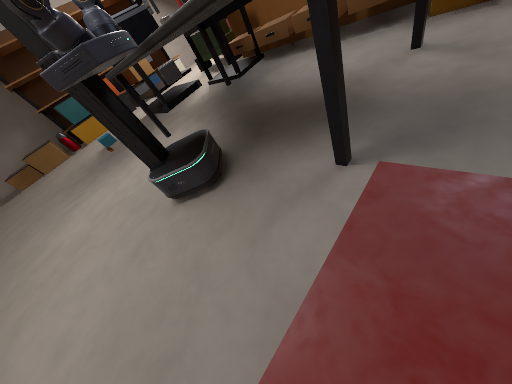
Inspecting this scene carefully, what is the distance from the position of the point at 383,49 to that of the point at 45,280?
337.4cm

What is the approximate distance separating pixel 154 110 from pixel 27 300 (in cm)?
351.1

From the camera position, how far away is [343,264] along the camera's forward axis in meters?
0.33

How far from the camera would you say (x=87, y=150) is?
4539mm

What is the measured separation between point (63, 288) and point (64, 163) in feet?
16.31

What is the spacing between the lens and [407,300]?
27.0cm

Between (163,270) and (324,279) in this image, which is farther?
(163,270)

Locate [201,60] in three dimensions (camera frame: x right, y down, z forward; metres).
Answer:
(-0.956, -2.307, 3.341)

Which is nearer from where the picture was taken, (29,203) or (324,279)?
(324,279)

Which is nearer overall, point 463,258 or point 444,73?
point 463,258

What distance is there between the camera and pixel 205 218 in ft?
3.89

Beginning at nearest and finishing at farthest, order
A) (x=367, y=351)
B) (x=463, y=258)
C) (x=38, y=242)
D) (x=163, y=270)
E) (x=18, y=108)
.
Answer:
(x=367, y=351) → (x=463, y=258) → (x=163, y=270) → (x=38, y=242) → (x=18, y=108)

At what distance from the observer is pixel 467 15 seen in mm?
1447

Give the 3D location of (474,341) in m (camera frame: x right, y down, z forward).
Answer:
(0.257, 0.176, 0.224)

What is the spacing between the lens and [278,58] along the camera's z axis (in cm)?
283.9

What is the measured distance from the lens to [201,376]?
659 millimetres

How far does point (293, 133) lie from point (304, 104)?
39.8cm

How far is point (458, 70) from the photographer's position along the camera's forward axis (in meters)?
1.10

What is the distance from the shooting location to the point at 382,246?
0.33 metres

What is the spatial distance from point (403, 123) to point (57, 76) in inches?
65.45

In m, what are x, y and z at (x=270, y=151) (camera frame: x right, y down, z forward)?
(0.104, -0.290, 1.363)

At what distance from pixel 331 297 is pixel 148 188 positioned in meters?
1.89

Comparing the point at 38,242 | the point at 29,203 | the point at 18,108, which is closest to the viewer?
the point at 38,242
